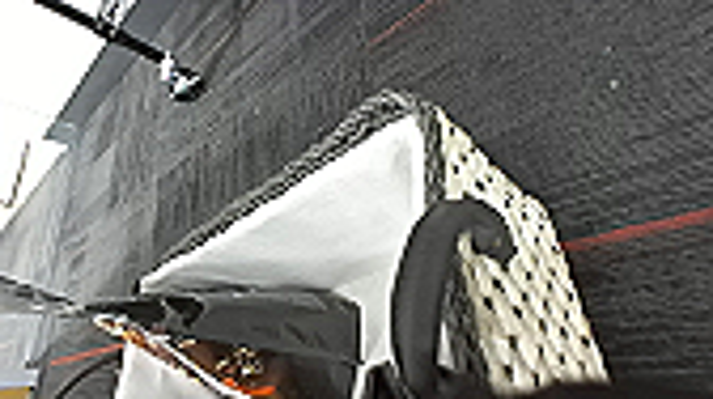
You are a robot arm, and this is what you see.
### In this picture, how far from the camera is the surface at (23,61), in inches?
48.1 inches

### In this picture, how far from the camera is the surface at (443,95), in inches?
15.8 inches

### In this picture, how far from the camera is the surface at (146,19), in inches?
44.0 inches

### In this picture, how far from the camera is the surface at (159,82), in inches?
41.5 inches

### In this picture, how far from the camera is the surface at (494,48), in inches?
14.8 inches

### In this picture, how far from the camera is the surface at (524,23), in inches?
14.2 inches

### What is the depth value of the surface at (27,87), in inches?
51.8 inches

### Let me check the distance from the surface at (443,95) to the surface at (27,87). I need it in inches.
62.0 inches

